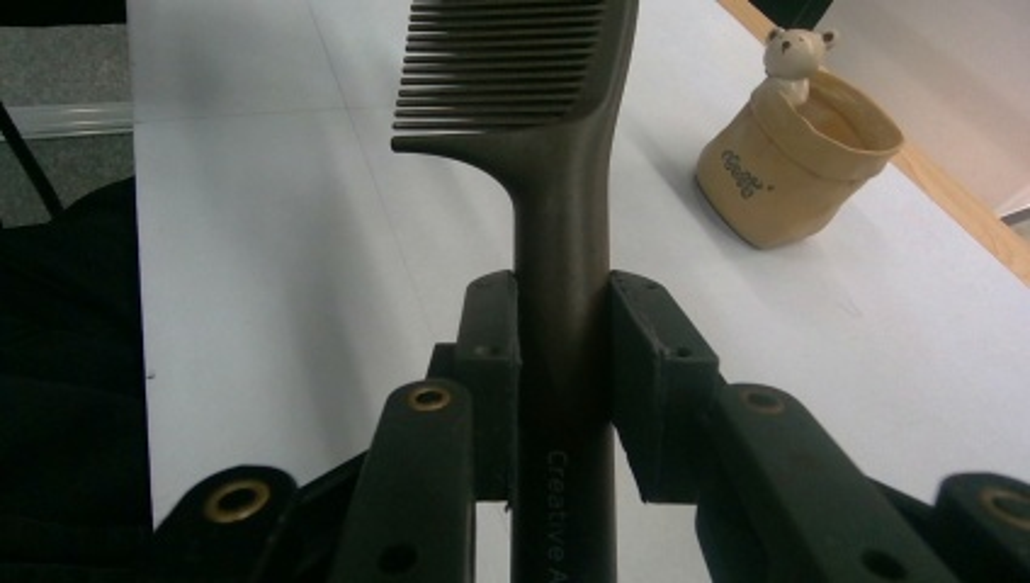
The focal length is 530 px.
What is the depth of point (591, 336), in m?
0.090
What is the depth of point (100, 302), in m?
0.290
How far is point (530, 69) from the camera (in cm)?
9.3
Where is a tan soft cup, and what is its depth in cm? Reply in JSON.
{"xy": [788, 161], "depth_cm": 27.4}
